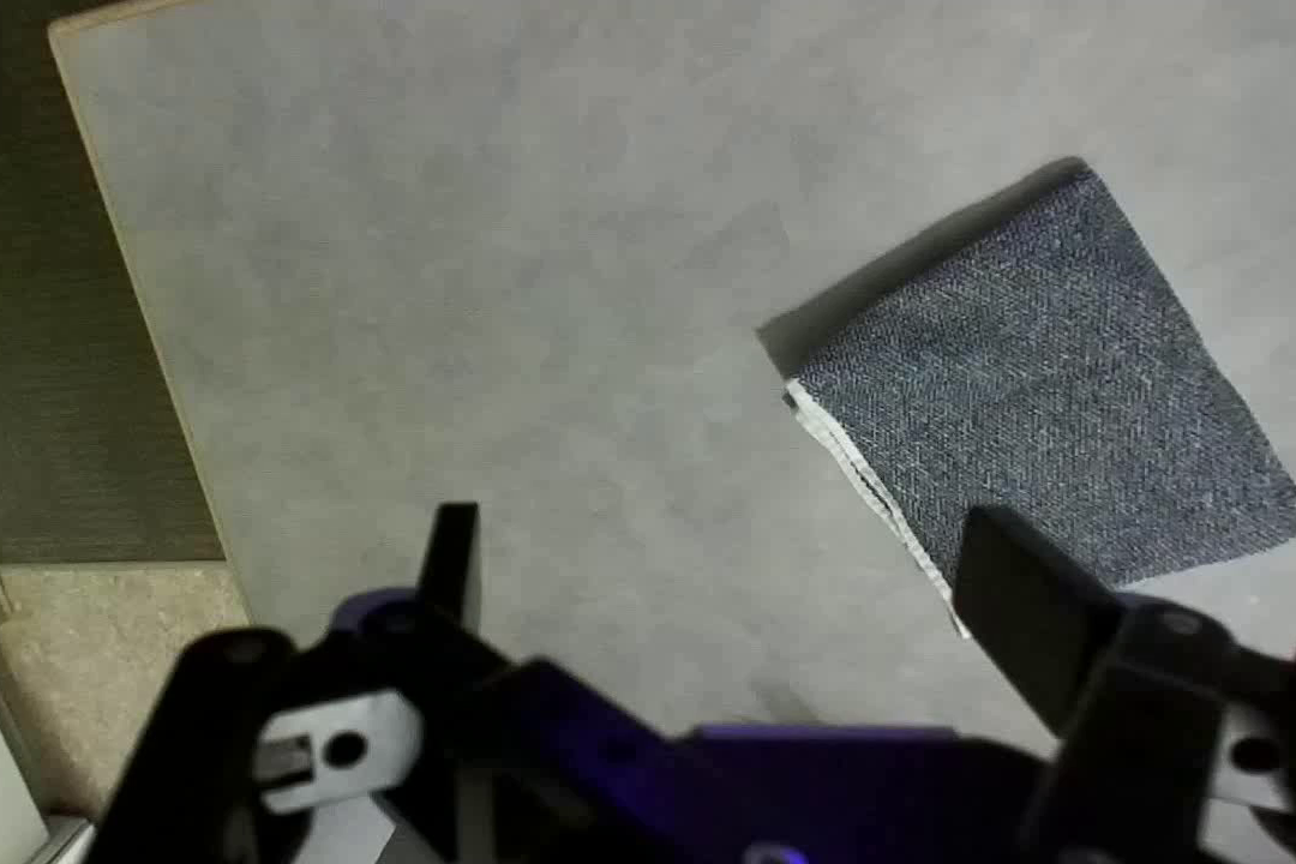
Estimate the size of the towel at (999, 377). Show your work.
Actual size ~ 26.6 cm
Opposite edges: (911, 239), (1131, 582)
Apparent size = sqrt((1131 - 911)**2 + (582 - 239)**2) = 407 px
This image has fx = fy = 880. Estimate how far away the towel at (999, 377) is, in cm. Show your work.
Distance from the camera = focal length * actual size / apparent size = 880 * 26.6 / 407 = 57.5 cm
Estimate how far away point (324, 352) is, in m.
0.692
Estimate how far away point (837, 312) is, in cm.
58.4
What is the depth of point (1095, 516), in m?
0.561
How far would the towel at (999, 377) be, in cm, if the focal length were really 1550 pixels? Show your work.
Distance from the camera = focal length * actual size / apparent size = 1550 * 26.6 / 407 = 101.3 cm
